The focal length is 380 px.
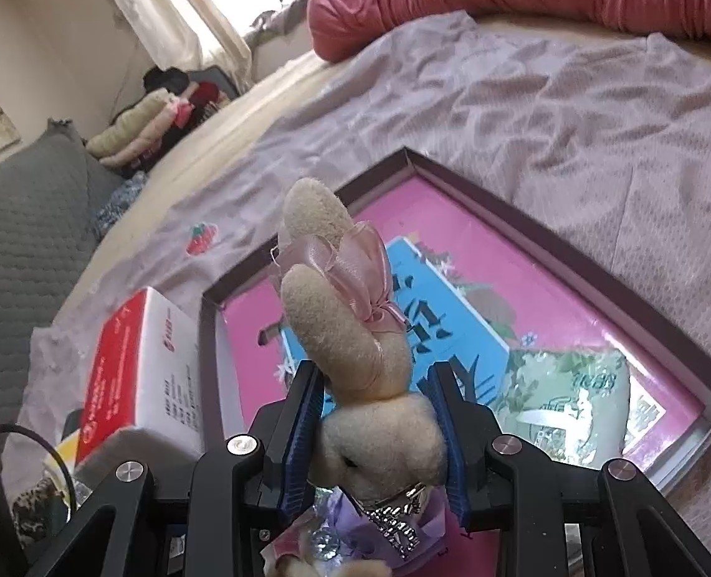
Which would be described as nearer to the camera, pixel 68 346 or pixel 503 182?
pixel 503 182

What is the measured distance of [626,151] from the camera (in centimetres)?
21.0

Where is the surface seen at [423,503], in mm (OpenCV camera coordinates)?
(18, 60, 93)

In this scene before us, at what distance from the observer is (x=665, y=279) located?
14.5 centimetres

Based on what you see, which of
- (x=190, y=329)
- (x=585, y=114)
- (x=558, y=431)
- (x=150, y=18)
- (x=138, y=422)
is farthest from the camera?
(x=150, y=18)

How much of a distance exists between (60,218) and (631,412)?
163.0cm

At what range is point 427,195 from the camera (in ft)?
0.978

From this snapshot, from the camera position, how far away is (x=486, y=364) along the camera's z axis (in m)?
0.183

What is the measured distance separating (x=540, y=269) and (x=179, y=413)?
234 mm

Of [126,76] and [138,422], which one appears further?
[126,76]

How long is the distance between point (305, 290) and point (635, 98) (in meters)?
0.323

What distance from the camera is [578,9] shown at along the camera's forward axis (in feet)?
1.284

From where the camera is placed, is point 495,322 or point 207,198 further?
point 207,198

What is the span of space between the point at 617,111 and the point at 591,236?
147mm

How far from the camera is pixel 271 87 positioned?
1.269 metres

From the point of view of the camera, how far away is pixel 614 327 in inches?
6.13

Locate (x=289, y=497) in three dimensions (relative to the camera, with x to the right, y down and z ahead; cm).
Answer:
(-1.4, 4.3, 7.1)

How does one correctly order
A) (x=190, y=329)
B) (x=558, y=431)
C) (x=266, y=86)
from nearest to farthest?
(x=558, y=431) → (x=190, y=329) → (x=266, y=86)

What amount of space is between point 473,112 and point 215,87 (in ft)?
7.967

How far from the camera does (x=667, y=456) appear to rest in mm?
106

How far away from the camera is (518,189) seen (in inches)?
9.94

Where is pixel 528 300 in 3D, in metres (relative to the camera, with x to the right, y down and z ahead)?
(0.093, 0.007, 0.193)

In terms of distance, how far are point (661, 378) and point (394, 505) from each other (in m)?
0.130
